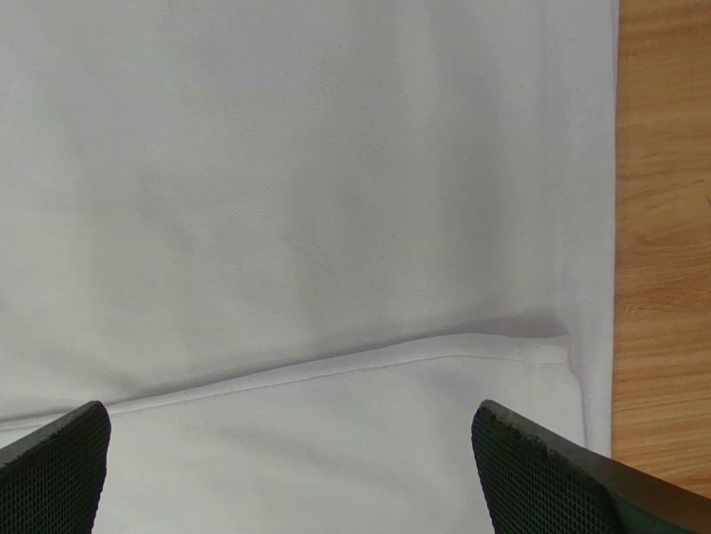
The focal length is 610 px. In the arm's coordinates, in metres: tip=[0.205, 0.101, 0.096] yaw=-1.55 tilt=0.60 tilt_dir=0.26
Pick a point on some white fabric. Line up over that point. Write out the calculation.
White fabric: pixel (293, 521)
Going straight down, the gripper lands at: (334, 315)
Offset right in the picture ≈ -0.018 m
Offset up in the picture ≈ -0.094 m
Picture right, in the arm's axes = (cos(yaw), sin(yaw)) = (cos(-1.55), sin(-1.55)) = (0.021, -1.000)
Picture up, in the arm's axes = (-sin(yaw), cos(yaw)) = (1.000, 0.021)
Move = offset right · picture right + offset up · picture up = -0.018 · (0.021, -1.000) + (-0.094) · (1.000, 0.021) = (-0.094, 0.016) m
Goal = tip + move = (0.205, 0.101) + (-0.094, 0.016) = (0.111, 0.117) m
Distance to move = √((-0.094)² + 0.016²) = 0.095 m
Lined up before the move (within 0.02 m)? 0.095 ≥ 0.02, so no
